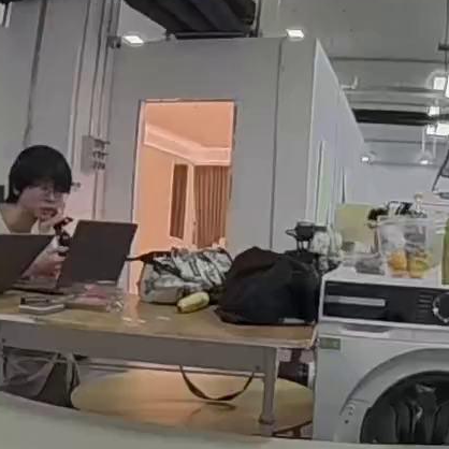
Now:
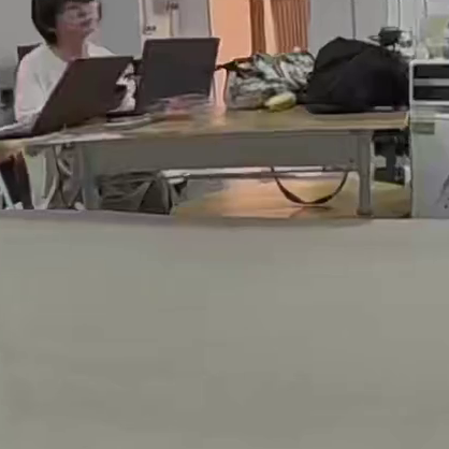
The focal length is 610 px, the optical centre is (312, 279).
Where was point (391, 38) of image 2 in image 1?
[307, 233]
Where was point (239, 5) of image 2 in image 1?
[163, 171]
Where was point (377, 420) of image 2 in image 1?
out of view
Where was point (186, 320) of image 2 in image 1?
out of view
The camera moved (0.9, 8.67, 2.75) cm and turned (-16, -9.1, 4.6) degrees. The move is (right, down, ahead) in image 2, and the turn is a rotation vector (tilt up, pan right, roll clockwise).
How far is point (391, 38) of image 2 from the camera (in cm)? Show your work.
In image 1: (307, 233)
Lens distortion: too large to triangulate
Depth by eye ≈ 255.0 cm
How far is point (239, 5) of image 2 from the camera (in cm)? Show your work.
In image 1: (163, 171)
Lens distortion: too large to triangulate
Depth by eye ≈ 647.4 cm
